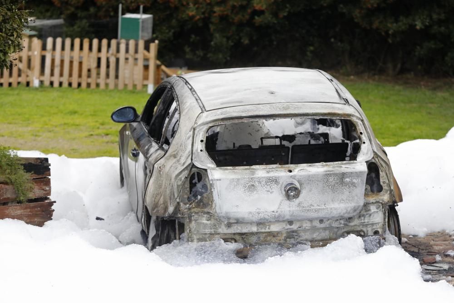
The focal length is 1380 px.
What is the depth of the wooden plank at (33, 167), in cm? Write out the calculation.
Opposite edges: (20, 164), (50, 164)
Physical size ≈ 25.2 cm
Size in the image = 50 − 20 = 30 px
Distance = focal length × physical size / size in the image = 1380 × 25.2 / 30 = 1159.2 cm
